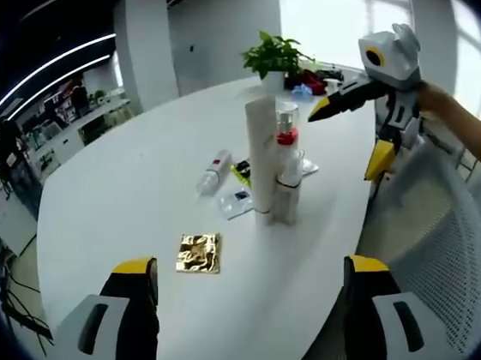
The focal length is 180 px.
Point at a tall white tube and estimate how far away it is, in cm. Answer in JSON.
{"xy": [260, 159], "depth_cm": 19.8}
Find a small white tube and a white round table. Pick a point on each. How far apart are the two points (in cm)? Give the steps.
Small white tube: pixel (213, 171), depth ~ 35.0 cm
White round table: pixel (124, 201), depth ~ 34.3 cm
Gap in the image plane ~ 21.8 cm
Depth gap = 35.0 - 34.3 = 0.7 cm
Distance = sqrt(gap in the image plane**2 + depth gap**2) = sqrt(21.8**2 + 0.7**2) = 21.8 cm
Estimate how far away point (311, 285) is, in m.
0.196
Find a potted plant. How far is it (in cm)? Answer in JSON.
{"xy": [274, 57], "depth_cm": 77.9}
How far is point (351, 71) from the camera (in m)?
1.492
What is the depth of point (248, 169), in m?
0.388
